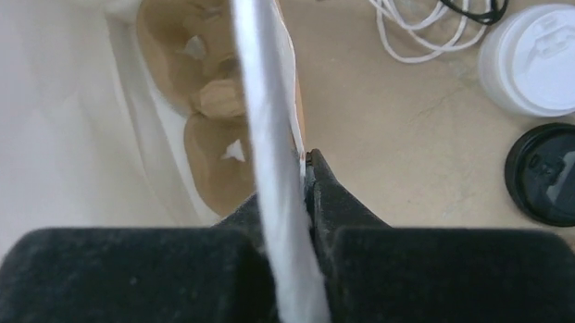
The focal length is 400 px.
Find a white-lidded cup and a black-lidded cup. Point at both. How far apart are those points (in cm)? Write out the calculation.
White-lidded cup: pixel (545, 57), depth ≈ 31.1 cm
Black-lidded cup: pixel (562, 175), depth ≈ 33.9 cm
Offset across the image ≈ 10.1 cm
Depth offset = 33.9 - 31.1 = 2.8 cm
Distance = √(offset across the image² + depth offset²) = √(10.1² + 2.8²) = 10.5 cm
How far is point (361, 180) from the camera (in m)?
0.387
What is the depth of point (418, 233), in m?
0.034
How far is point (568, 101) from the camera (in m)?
0.313
